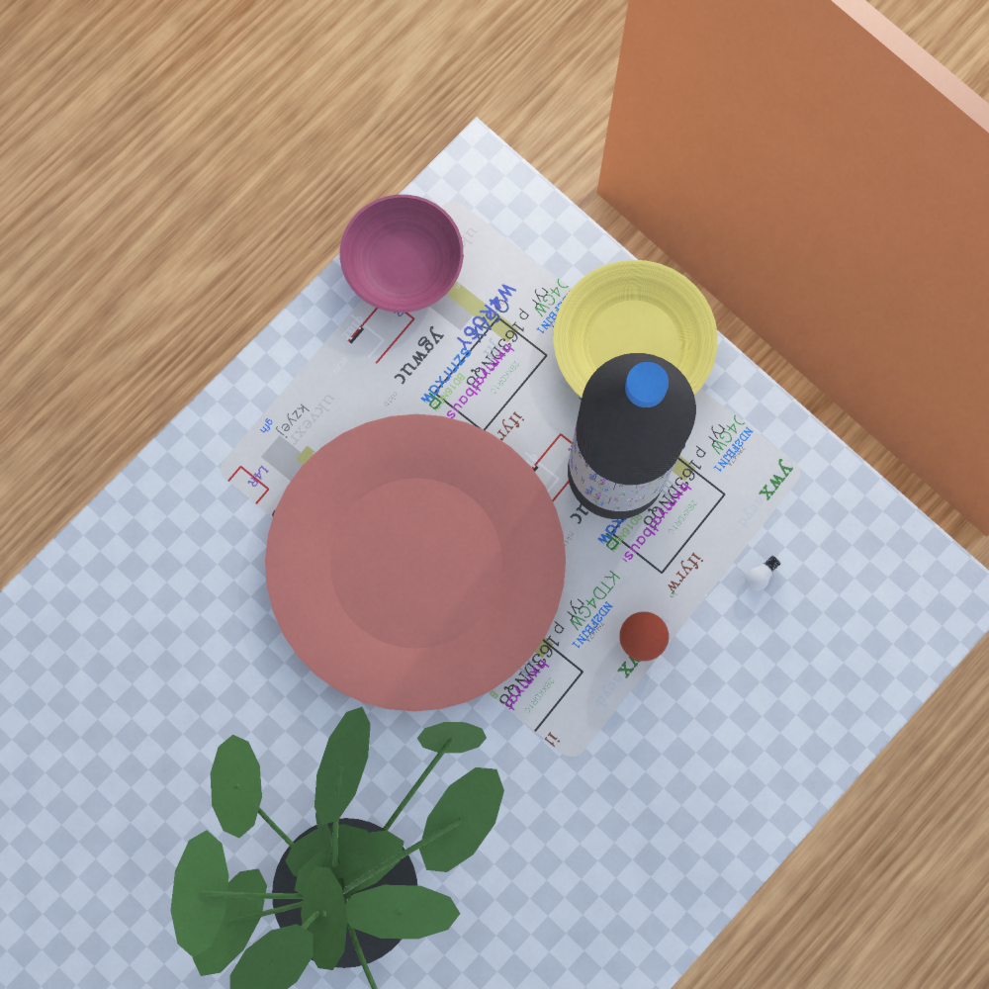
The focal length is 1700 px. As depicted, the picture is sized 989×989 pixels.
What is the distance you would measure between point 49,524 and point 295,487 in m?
0.79

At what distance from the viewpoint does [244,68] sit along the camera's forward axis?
90.47 inches

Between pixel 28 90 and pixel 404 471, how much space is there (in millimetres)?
1090

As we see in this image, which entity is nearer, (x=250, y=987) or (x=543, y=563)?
(x=250, y=987)

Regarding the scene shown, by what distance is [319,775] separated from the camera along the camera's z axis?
3.935 feet

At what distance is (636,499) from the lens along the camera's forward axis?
1.43m

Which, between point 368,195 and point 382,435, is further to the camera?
point 368,195

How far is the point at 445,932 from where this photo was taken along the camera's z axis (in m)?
1.44

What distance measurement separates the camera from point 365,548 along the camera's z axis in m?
1.50

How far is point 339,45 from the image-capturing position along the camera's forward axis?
2.31 metres

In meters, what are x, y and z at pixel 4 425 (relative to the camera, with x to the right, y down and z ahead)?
(-0.637, -0.089, 2.202)

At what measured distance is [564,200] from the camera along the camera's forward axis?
156.8cm

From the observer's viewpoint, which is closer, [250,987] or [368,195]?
[250,987]

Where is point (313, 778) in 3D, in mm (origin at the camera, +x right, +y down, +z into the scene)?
(-157, 246, 1466)

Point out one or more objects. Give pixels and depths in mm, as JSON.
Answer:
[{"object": "ball", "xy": [644, 636], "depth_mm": 1447}, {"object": "bulb", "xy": [762, 574], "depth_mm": 1481}]

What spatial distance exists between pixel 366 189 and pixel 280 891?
116.9 centimetres

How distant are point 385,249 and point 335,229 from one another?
72.1 cm

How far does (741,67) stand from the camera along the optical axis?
166.5 cm
